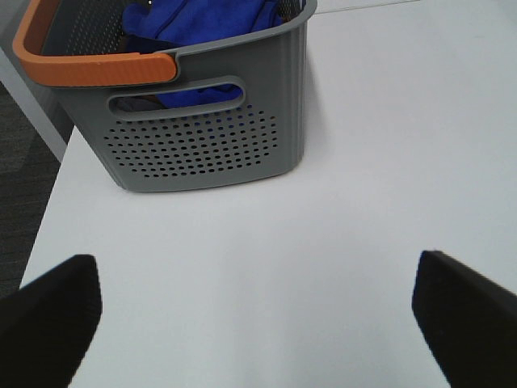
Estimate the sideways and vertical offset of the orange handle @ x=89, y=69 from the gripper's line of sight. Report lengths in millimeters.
Move the gripper 128 millimeters left and 39 millimeters up.
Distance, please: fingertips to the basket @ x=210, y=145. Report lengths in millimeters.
290 millimeters, roughly.
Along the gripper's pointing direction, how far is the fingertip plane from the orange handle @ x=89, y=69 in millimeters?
223 millimeters or so.
